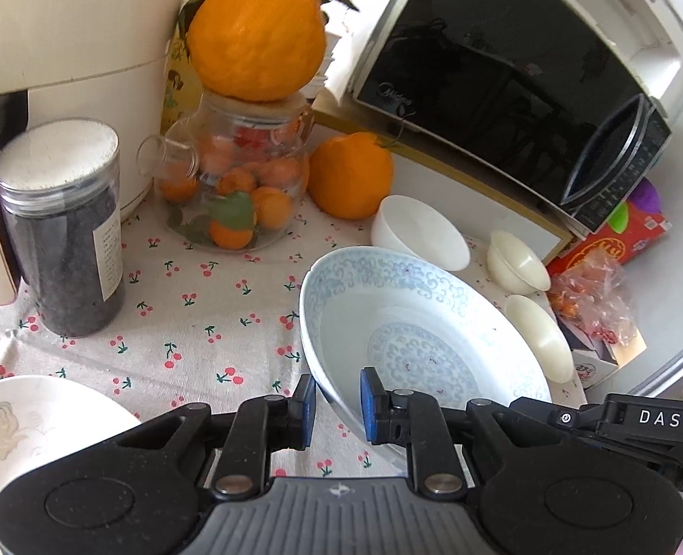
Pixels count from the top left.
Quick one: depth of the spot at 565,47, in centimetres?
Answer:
I'd say 28.1 cm.
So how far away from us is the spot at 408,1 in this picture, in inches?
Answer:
The spot at 408,1 sits about 10.4 in away.
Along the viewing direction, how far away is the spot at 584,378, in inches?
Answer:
It's about 27.1 in away.
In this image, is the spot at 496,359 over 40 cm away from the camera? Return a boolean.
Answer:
False
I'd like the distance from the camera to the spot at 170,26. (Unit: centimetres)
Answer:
The camera is 17.7 cm from the spot at 170,26.
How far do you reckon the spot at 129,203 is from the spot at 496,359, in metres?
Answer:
Roughly 0.301 m.
